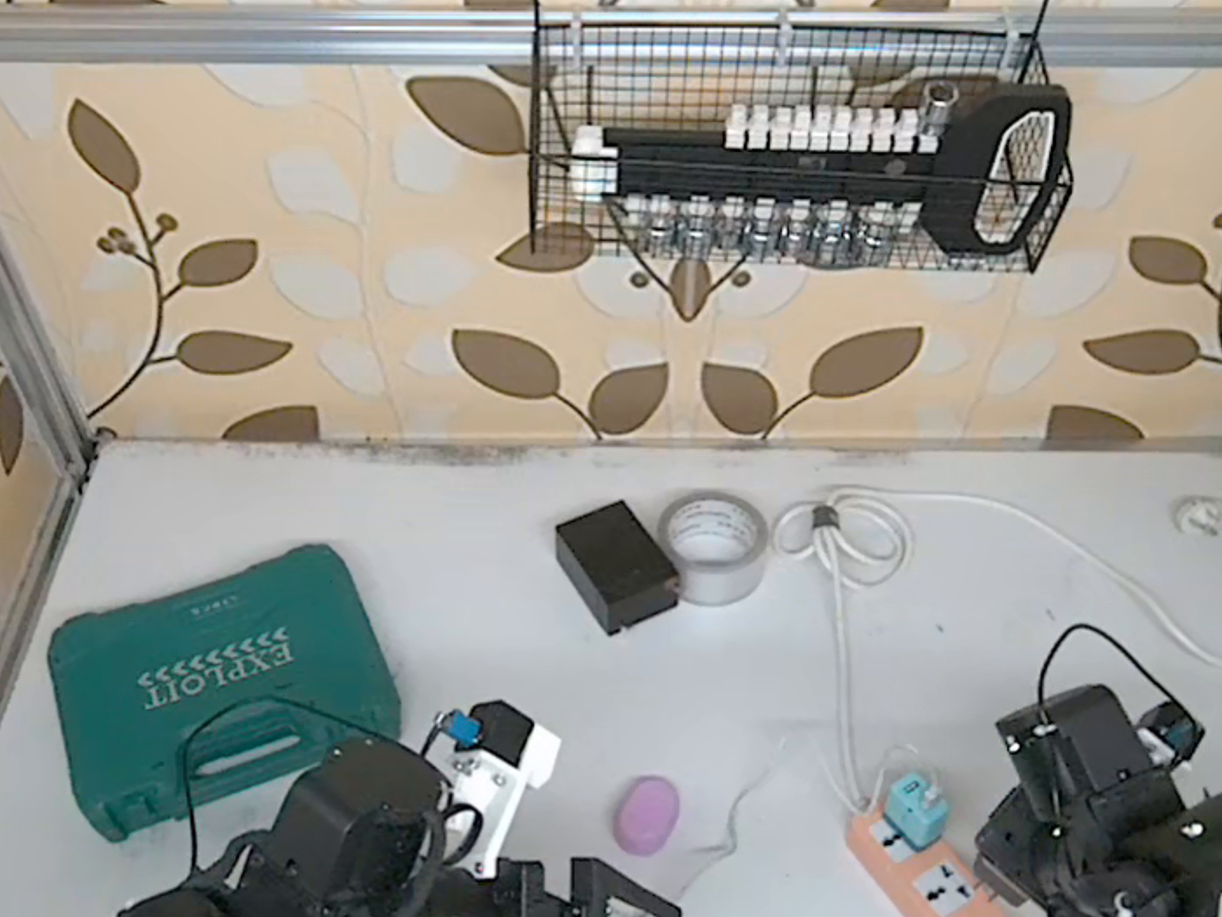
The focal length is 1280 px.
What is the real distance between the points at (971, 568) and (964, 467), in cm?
14.3
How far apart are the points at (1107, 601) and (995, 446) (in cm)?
20.9
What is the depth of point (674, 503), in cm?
113.0
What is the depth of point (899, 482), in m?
1.211
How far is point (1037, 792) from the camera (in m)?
0.690
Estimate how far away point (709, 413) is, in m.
1.238
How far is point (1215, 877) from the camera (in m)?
0.581
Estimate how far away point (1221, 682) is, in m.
1.051
